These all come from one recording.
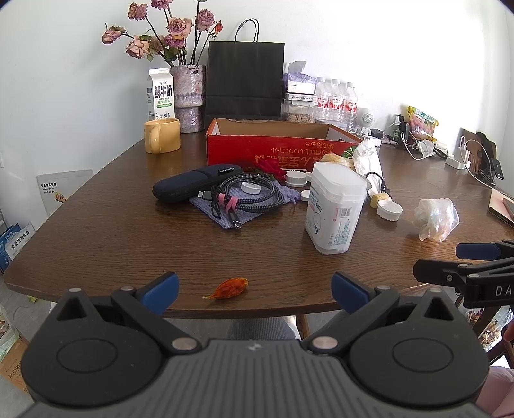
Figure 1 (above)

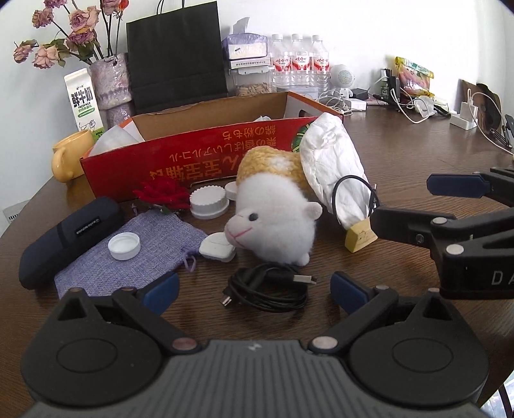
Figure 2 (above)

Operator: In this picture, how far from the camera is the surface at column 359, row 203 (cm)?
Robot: 19.8 cm
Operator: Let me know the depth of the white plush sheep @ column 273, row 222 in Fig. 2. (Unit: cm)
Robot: 15.2 cm
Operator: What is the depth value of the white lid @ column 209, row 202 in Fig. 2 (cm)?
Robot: 22.7 cm
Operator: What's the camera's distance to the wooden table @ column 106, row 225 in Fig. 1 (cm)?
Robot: 27.8 cm
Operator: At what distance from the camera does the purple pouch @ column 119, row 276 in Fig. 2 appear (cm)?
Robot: 16.5 cm
